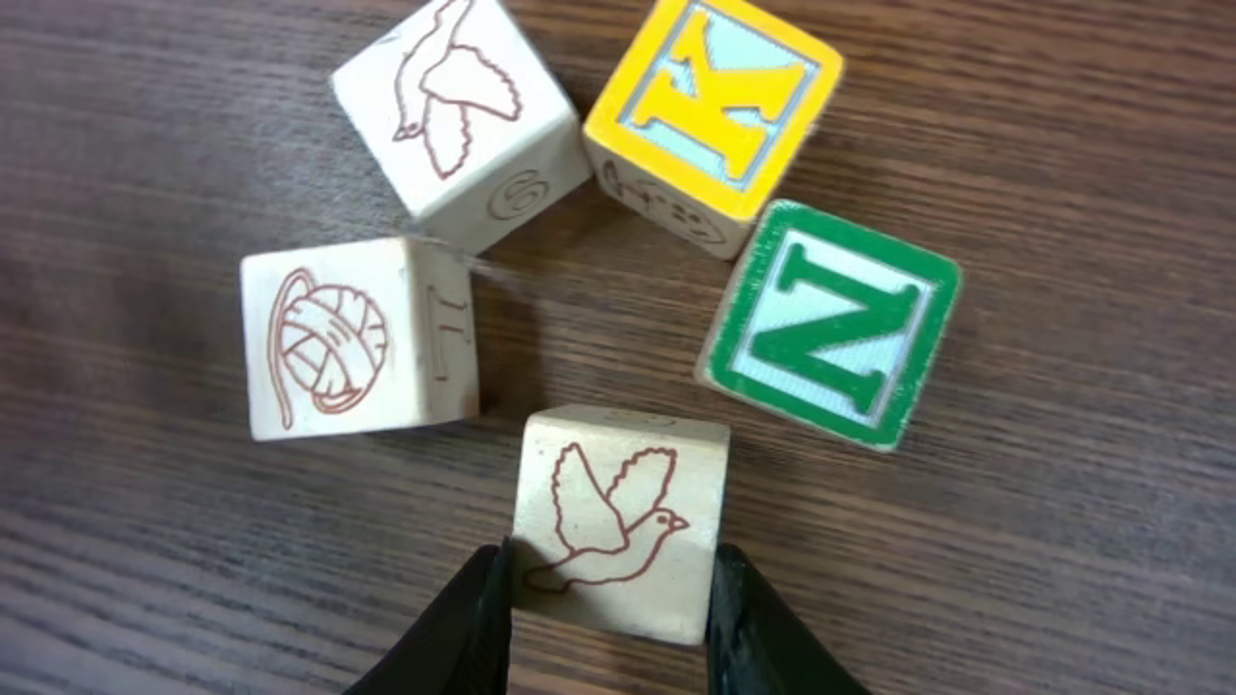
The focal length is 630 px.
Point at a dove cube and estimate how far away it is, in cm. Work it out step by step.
Location: (452, 99)
Opposite edges: (386, 175), (543, 66)
Size in the image = √((543 - 386)² + (175 - 66)²) = 191 px
Physical size ≈ 3.0 cm
Distance from the camera = focal length × physical size / size in the image = 630 × 3.0 / 191 = 9.9 cm
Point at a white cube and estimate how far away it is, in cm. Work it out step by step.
Location: (358, 307)
Opposite edges: (245, 346), (472, 326)
Size in the image = √((472 - 245)² + (346 - 326)²) = 228 px
Physical size ≈ 3.8 cm
Distance from the camera = focal length × physical size / size in the image = 630 × 3.8 / 228 = 10.5 cm
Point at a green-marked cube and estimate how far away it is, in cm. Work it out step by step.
Location: (839, 300)
Opposite edges: (731, 284), (929, 362)
Size in the image = √((929 - 731)² + (362 - 284)²) = 213 px
Physical size ≈ 3.0 cm
Distance from the camera = focal length × physical size / size in the image = 630 × 3.0 / 213 = 8.9 cm
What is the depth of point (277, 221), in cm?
13.2
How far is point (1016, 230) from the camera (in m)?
0.117
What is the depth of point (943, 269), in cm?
8.9
